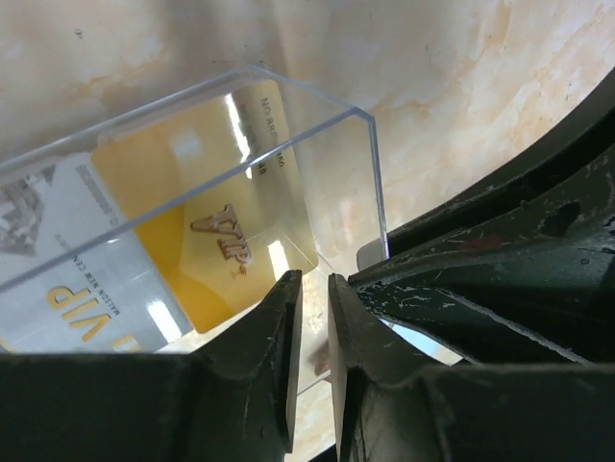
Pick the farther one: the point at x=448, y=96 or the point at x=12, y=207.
the point at x=448, y=96
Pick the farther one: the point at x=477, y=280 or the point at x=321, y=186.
the point at x=321, y=186
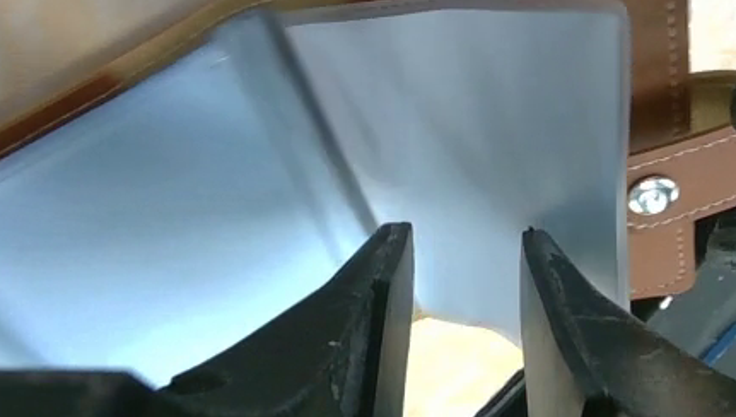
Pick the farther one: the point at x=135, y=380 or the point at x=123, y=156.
the point at x=123, y=156
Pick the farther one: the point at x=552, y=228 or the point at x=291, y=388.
the point at x=552, y=228
